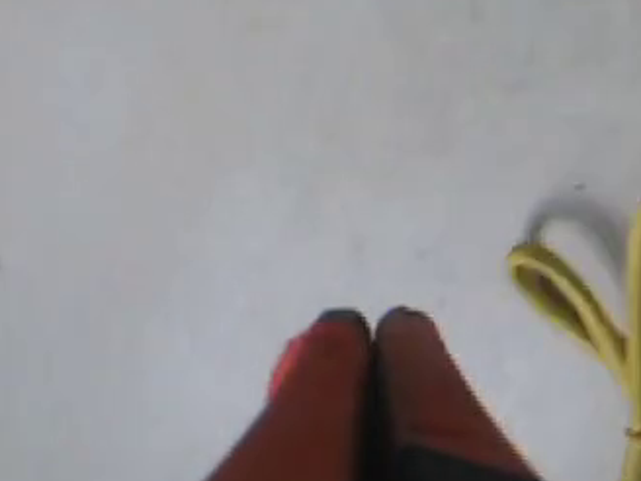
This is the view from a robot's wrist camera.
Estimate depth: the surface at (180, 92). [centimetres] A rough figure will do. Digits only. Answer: 27
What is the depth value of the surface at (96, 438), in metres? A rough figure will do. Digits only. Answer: 0.32
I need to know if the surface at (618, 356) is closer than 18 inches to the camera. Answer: yes
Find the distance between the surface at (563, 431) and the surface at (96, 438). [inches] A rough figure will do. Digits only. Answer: 6
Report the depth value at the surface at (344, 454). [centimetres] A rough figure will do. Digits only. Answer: 9
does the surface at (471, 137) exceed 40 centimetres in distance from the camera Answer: no
